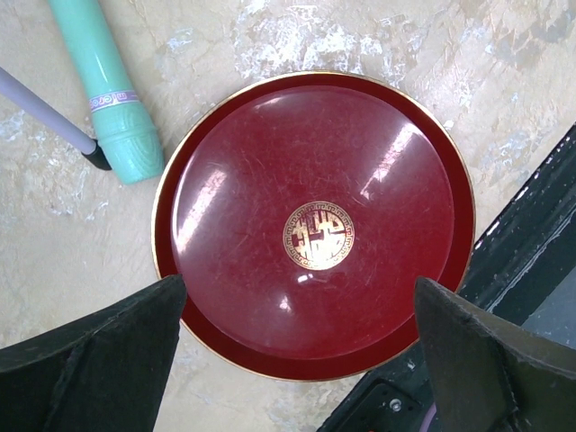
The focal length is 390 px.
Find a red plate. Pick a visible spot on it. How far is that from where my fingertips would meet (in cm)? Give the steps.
Where the fingertips would meet: at (299, 283), depth ≈ 14.8 cm
Red plate: at (312, 211), depth ≈ 37.2 cm
Ahead = object depth − fingertip depth = 37.2 − 14.8 = 22.4 cm
Right of the fingertips ≈ 0.1 cm
Down from the fingertips ≈ -3.2 cm
Straight-line distance = √(ahead² + right² + down²) = √(22.4² + 0.1² + (-3.2)²) = 22.6 cm
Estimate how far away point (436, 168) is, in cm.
37.7
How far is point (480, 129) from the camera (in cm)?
37.7
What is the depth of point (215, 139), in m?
0.342
